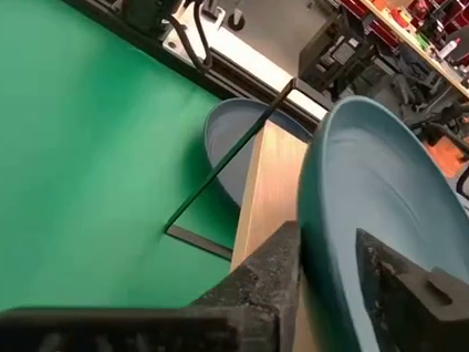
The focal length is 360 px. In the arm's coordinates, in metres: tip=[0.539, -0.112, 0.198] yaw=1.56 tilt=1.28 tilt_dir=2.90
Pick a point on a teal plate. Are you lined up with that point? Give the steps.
Teal plate: pixel (373, 186)
Spot straight below the gripper: below the image
Error right in the image ≈ 0.043 m
Error up in the image ≈ 0.054 m
Image right, in the arm's axes = (cos(yaw), sin(yaw)) = (cos(1.56), sin(1.56)) = (0.011, 1.000)
Image up, in the arm's axes = (-sin(yaw), cos(yaw)) = (-1.000, 0.011)
Move = error right × image right + error up × image up = 0.043 × (0.011, 1.000) + 0.054 × (-1.000, 0.011) = (-0.054, 0.044) m
New position = tip + move = (0.539, -0.112) + (-0.054, 0.044) = (0.485, -0.068) m
Distance to move = √((-0.054)² + 0.044²) = 0.070 m
Lined up (within 0.02 m)? 0.070 ≥ 0.02, so no
